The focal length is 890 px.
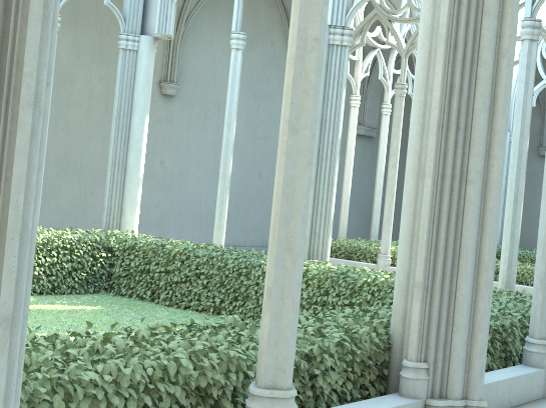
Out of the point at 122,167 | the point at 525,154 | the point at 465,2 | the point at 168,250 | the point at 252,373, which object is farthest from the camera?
the point at 122,167

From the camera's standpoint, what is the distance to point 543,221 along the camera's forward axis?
6.91 metres

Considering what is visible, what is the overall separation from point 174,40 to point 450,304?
16.2 metres

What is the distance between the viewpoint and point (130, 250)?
41.8ft

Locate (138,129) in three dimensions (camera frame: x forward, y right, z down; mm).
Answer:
(14309, -2132, -1192)

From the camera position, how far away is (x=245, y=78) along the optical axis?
897 inches

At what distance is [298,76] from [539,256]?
3.48m

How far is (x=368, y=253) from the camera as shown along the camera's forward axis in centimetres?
1737

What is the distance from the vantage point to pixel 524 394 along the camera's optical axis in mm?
6529

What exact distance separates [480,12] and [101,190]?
1501 cm

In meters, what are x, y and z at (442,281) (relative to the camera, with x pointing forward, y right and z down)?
(5.40, 1.04, 0.48)

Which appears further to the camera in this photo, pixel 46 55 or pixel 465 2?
pixel 465 2

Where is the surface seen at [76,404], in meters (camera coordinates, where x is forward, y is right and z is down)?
(3.87, -0.84, 0.86)

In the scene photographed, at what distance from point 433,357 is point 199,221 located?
16.8 meters

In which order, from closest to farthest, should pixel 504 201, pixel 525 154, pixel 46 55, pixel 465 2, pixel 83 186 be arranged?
pixel 46 55 → pixel 465 2 → pixel 525 154 → pixel 83 186 → pixel 504 201

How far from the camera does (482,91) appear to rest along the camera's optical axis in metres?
5.39

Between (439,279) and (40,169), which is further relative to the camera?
(439,279)

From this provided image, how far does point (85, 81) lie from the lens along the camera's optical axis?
19.0 meters

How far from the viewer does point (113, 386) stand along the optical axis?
4.06 metres

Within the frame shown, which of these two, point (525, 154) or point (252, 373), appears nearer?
point (252, 373)

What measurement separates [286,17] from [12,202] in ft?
70.7

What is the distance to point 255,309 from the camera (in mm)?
11154

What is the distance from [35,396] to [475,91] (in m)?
3.15
